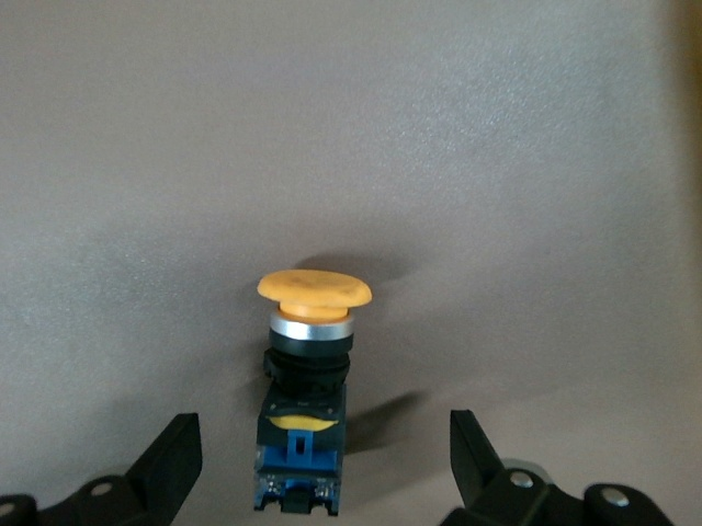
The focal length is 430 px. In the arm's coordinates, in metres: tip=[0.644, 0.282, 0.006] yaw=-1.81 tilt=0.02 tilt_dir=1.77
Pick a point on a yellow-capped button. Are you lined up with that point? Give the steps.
Yellow-capped button: at (313, 296)
Where the gripper would land: (325, 419)
Gap right in the picture ~ -0.001 m
Gap up in the picture ~ 0.052 m
Picture right, in the arm's axes = (cos(yaw), sin(yaw)) = (cos(-1.81), sin(-1.81)) = (-0.237, -0.972)
Picture up, in the arm's axes = (-sin(yaw), cos(yaw)) = (0.972, -0.237)
Move = gap right * picture right + gap up * picture up = -0.001 * (-0.237, -0.972) + 0.052 * (0.972, -0.237) = (0.051, -0.011) m
Target = tip + move = (0.644, 0.282) + (0.051, -0.011) = (0.695, 0.271) m
Length of the move = sqrt(0.051**2 + (-0.011)**2) = 0.052 m
Lined up (within 0.02 m)? 0.052 >= 0.02, so no
